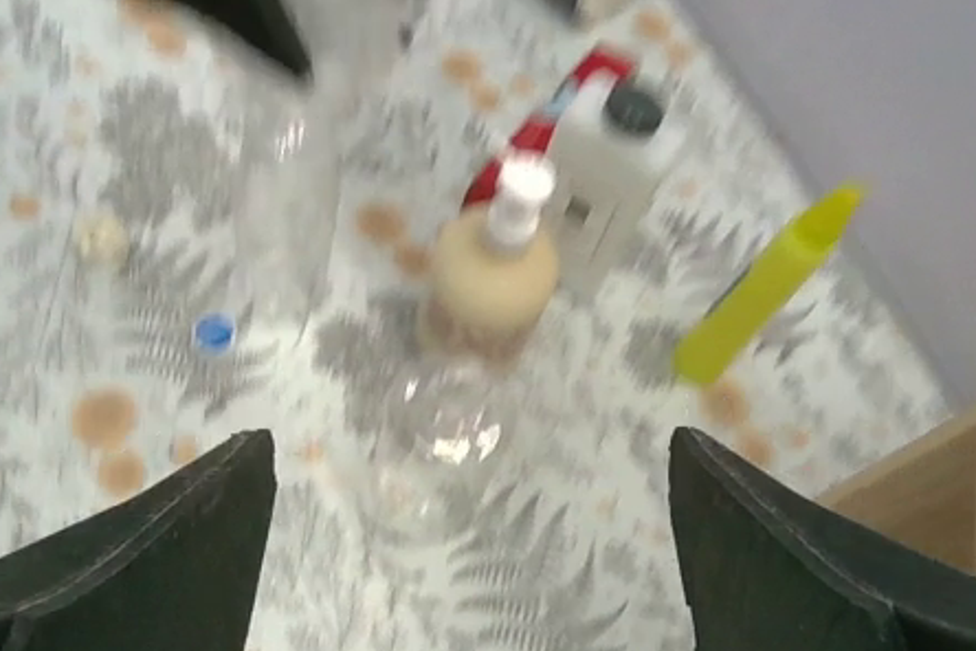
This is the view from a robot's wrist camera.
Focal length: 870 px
Scanning upward from the bottom edge of the image, which of the beige pump soap bottle at pixel (493, 276) or the black lid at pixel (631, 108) do you hit first?
A: the black lid
B: the beige pump soap bottle
Answer:
B
Which would survive longer if the image were gradually cropped from the left: the slim yellow bottle at pixel (807, 240) or the black lid?
A: the slim yellow bottle
B: the black lid
Answer:
A
Suppose I flip the picture like a mirror. Where does the slim yellow bottle at pixel (807, 240) land relative to the black lid: right or left?
A: right
B: left
Answer:
B
